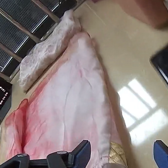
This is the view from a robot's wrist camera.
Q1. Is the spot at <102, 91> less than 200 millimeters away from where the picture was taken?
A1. no

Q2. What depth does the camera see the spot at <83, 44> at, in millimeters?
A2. Looks like 392 millimeters.

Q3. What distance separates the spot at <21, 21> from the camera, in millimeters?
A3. The camera is 795 millimeters from the spot at <21, 21>.

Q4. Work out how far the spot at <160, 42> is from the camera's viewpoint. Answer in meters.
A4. The depth is 0.254 meters.

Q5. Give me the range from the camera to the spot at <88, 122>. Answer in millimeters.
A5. I'd estimate 268 millimeters.

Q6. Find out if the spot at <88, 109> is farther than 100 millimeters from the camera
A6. yes

